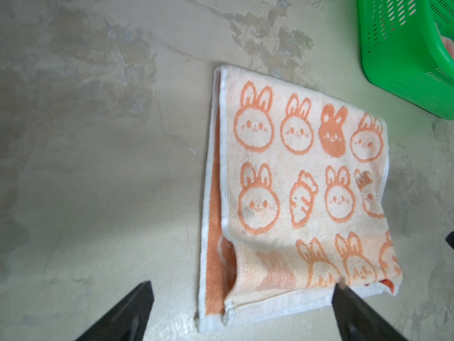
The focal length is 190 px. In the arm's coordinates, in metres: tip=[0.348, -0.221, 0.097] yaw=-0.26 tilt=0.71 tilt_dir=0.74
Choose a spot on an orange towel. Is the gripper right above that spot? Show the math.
Orange towel: at (296, 233)
Where the gripper would land: (201, 236)
Error right in the picture ≈ 0.107 m
Error up in the picture ≈ -0.008 m
Picture right, in the arm's axes = (cos(yaw), sin(yaw)) = (cos(-0.26), sin(-0.26)) = (0.966, -0.257)
Picture up, in the arm's axes = (-sin(yaw), cos(yaw)) = (0.257, 0.966)
Move = error right × picture right + error up × picture up = 0.107 × (0.966, -0.257) + (-0.008) × (0.257, 0.966) = (0.101, -0.035) m
Goal = tip + move = (0.348, -0.221) + (0.101, -0.035) = (0.449, -0.256) m
Distance to move = √(0.101² + (-0.035)²) = 0.107 m
Lined up (within 0.02 m)? 0.107 ≥ 0.02, so no
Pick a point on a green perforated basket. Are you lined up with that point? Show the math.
Green perforated basket: at (409, 65)
Where the gripper would land: (201, 236)
Error right in the picture ≈ 0.266 m
Error up in the picture ≈ 0.191 m
Picture right, in the arm's axes = (cos(yaw), sin(yaw)) = (cos(-0.26), sin(-0.26)) = (0.966, -0.257)
Picture up, in the arm's axes = (-sin(yaw), cos(yaw)) = (0.257, 0.966)
Move = error right × picture right + error up × picture up = 0.266 × (0.966, -0.257) + 0.191 × (0.257, 0.966) = (0.306, 0.116) m
Goal = tip + move = (0.348, -0.221) + (0.306, 0.116) = (0.654, -0.105) m
Distance to move = √(0.306² + 0.116²) = 0.327 m
Lined up (within 0.02 m)? 0.327 ≥ 0.02, so no
